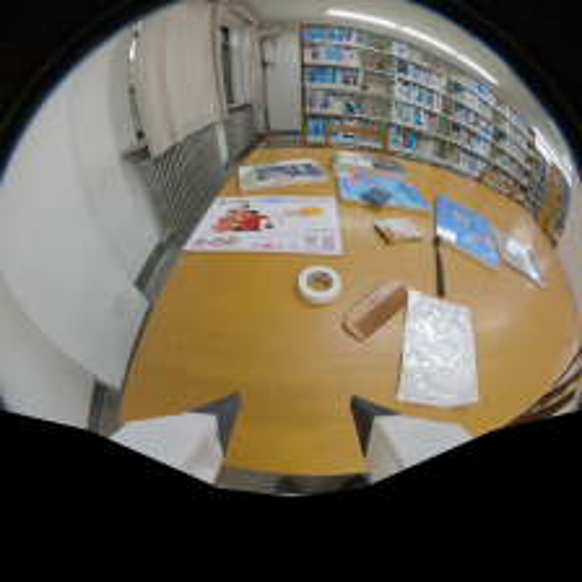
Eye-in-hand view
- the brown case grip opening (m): 0.047
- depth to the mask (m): 0.275
